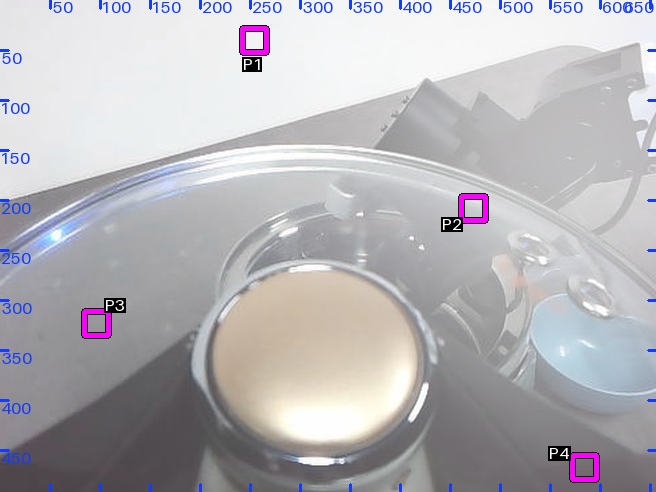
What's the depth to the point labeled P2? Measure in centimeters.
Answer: 22.2 cm.
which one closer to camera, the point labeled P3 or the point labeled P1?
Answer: The point labeled P3.
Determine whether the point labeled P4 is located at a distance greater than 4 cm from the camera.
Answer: Yes.
